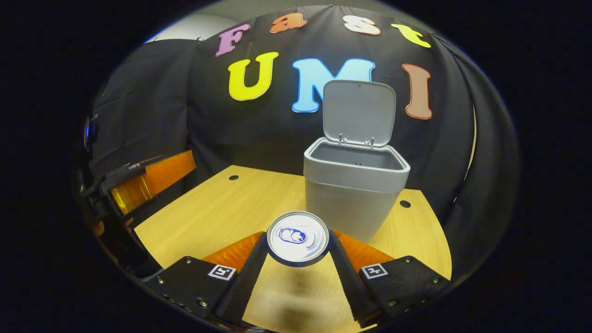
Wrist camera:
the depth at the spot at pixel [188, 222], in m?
0.363 m.

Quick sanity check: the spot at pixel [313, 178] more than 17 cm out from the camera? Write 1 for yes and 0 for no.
1

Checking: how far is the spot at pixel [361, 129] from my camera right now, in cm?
35.1 cm.

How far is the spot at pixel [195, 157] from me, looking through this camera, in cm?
81.1 cm.

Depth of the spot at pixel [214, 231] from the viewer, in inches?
13.9 in.

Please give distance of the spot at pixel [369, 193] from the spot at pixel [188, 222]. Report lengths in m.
0.535 m.

